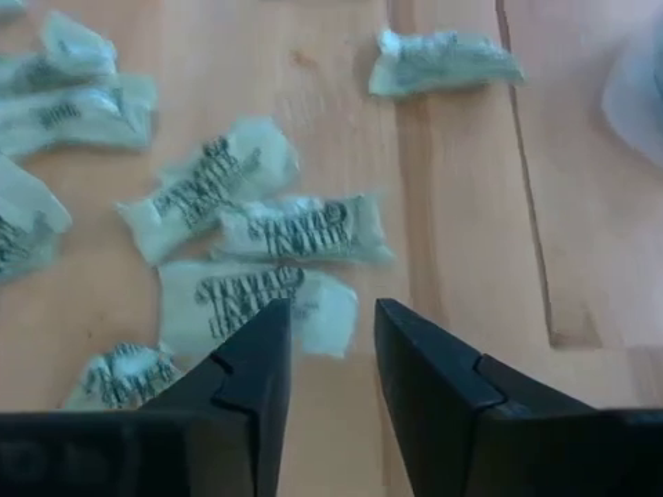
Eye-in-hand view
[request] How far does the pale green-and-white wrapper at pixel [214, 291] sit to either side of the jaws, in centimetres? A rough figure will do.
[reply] 4 cm left
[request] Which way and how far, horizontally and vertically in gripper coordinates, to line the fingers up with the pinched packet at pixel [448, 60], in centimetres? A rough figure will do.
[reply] 4 cm right, 6 cm up
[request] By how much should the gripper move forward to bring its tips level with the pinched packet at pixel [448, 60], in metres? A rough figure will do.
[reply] Approx. 0.07 m
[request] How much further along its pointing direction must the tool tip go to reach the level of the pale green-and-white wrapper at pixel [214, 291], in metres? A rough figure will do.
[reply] Approx. 0.03 m
